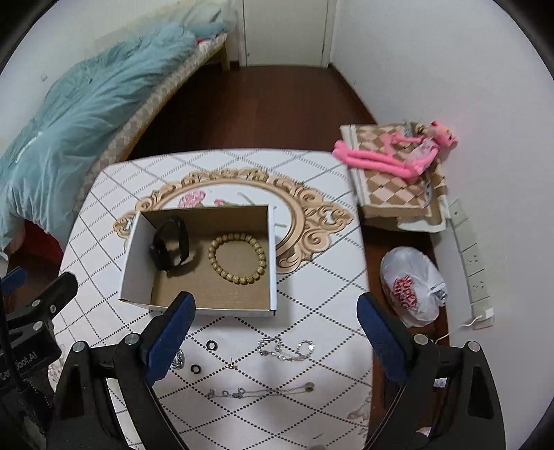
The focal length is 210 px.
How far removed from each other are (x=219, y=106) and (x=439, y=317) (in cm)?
172.4

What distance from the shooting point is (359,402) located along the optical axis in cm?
19.6

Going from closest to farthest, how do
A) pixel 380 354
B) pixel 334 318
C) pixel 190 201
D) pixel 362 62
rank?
pixel 380 354 < pixel 334 318 < pixel 190 201 < pixel 362 62

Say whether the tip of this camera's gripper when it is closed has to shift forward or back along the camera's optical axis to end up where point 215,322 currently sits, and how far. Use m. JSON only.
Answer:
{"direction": "forward", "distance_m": 0.119}

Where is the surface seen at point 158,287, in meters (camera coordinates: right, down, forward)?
(-0.166, 0.074, 0.265)

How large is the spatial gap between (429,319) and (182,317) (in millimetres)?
772

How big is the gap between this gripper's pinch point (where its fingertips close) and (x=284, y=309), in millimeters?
142

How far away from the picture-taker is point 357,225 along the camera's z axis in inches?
12.41

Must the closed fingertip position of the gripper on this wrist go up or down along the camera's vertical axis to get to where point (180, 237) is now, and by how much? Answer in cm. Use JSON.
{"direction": "up", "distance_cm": 3.4}

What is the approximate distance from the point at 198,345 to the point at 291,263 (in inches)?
6.50

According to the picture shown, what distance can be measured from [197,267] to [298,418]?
0.802 ft

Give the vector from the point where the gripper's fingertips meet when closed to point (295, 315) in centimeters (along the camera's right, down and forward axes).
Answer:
(2.4, 6.4, 12.6)

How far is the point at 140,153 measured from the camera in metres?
1.044

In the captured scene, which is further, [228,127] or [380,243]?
[228,127]

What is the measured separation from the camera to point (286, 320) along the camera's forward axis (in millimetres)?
252

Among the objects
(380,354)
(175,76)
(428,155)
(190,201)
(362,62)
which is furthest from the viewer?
(362,62)

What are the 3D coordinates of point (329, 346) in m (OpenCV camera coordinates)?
(0.068, 0.139, 0.235)

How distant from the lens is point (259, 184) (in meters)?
0.350

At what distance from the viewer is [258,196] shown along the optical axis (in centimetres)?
33.8

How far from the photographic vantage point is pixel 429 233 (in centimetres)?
71.5

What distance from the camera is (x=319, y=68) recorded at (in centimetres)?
172.7

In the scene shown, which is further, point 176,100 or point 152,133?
point 176,100

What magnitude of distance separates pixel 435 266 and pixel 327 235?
0.680m

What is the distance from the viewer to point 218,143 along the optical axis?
106.2 centimetres

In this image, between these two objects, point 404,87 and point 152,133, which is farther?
point 152,133

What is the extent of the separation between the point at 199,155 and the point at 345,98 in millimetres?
1524

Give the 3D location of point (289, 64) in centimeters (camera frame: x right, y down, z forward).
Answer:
(14.8, -181.0, 173.3)
